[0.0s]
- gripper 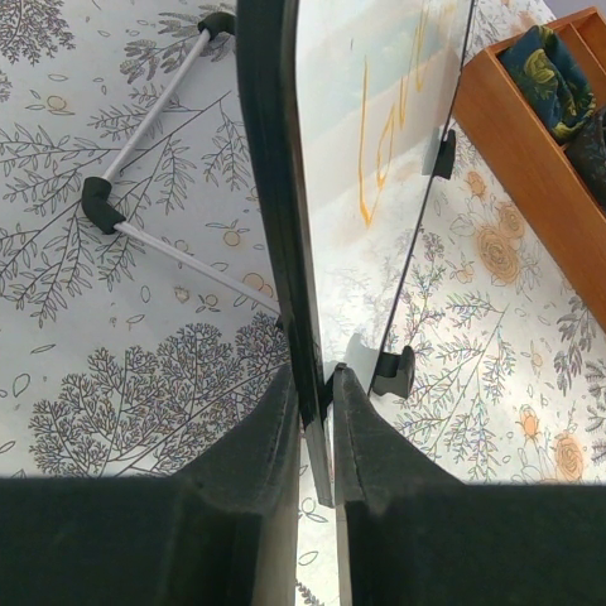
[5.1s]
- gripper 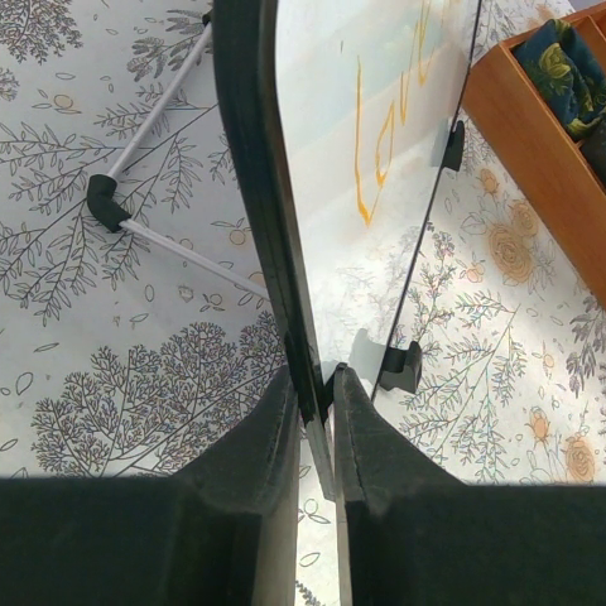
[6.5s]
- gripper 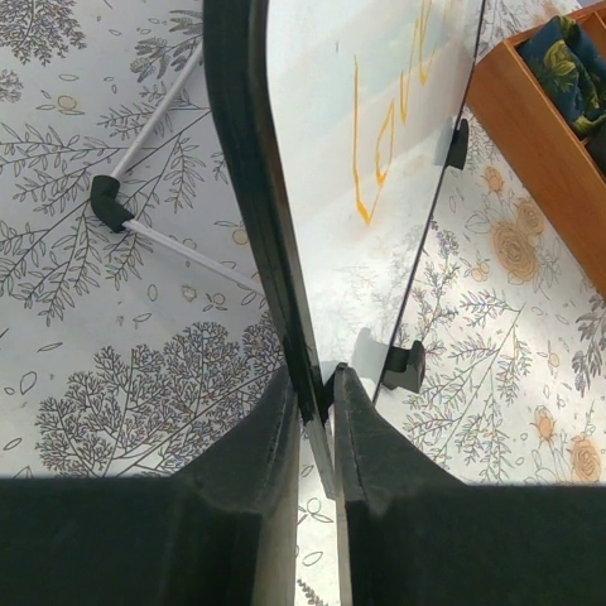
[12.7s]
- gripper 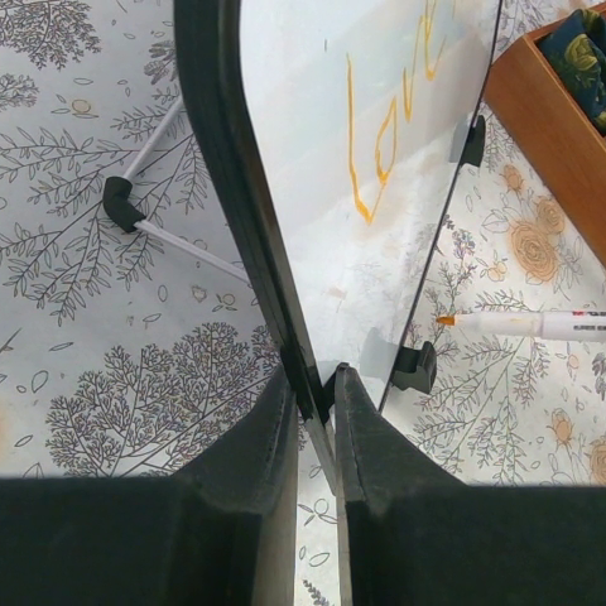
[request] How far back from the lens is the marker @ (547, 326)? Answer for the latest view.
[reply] approx. 183 millimetres
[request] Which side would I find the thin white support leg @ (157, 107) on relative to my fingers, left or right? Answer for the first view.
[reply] left
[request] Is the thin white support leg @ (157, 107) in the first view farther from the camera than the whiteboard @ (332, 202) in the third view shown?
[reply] yes
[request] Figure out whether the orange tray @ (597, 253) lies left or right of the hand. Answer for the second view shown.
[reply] right
